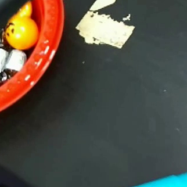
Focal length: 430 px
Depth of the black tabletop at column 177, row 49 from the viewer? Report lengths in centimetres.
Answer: Depth: 37.8 cm.
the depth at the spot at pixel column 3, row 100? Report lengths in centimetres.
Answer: It's 32.9 cm away.
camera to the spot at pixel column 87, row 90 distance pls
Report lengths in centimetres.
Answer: 38.0 cm from the camera.
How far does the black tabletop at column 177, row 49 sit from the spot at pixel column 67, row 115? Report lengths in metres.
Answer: Close to 0.107 m.
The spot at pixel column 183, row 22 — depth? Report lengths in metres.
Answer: Somewhere near 0.385 m.
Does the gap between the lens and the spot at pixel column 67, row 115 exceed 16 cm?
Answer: Yes
